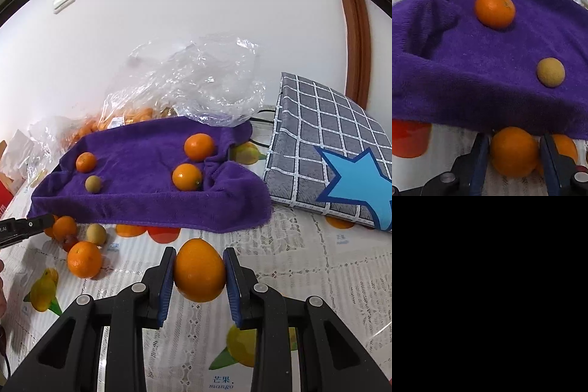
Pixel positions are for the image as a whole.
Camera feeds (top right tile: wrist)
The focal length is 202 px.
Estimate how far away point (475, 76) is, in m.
0.112
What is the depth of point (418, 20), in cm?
11.9
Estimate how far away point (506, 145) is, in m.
0.116
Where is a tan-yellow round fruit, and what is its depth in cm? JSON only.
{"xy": [551, 72], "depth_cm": 17.8}
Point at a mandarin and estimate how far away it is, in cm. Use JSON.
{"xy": [495, 9], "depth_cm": 17.8}
